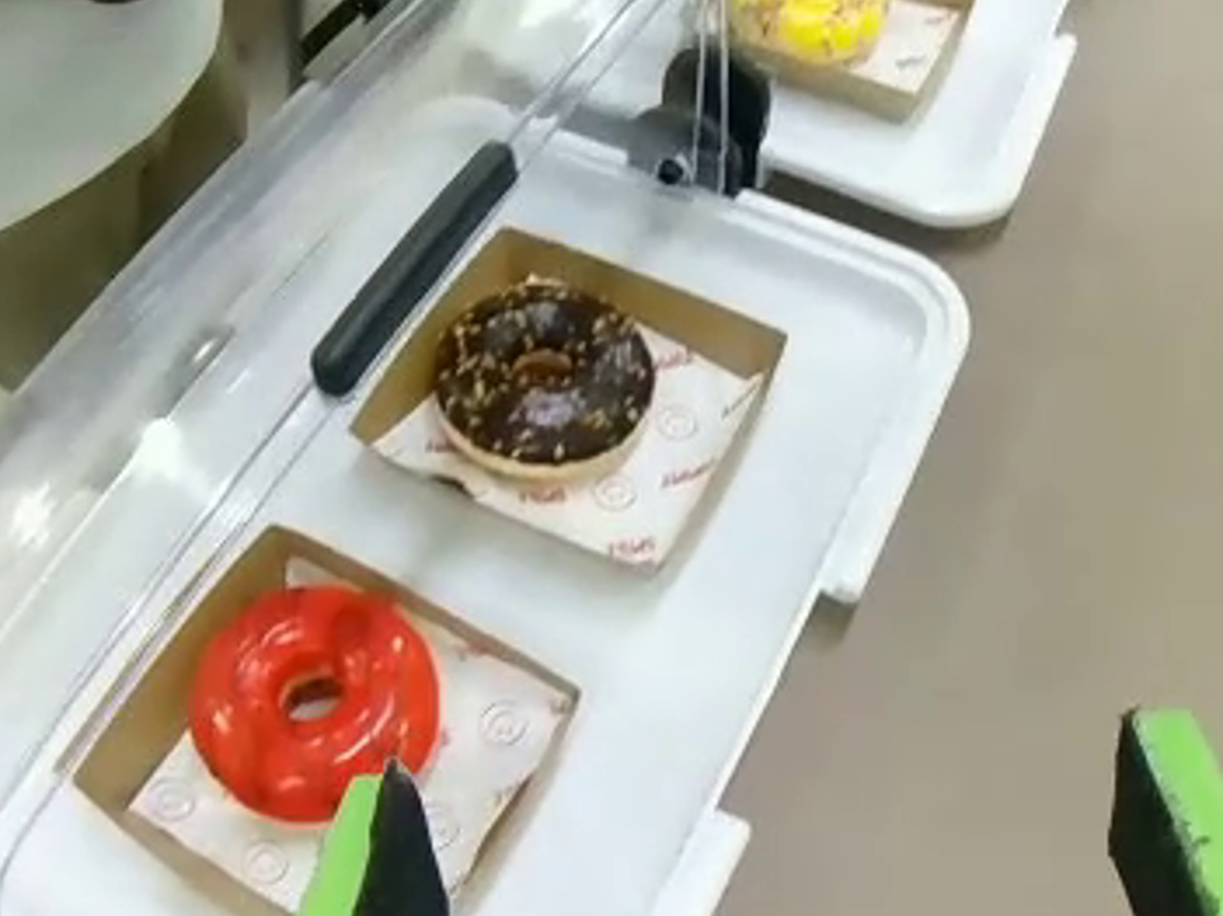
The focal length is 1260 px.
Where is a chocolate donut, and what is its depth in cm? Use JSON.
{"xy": [541, 384], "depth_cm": 51.8}
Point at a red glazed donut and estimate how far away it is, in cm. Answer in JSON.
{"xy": [318, 687], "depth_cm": 44.5}
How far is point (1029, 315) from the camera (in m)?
0.594
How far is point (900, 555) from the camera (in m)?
0.515
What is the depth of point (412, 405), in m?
0.526
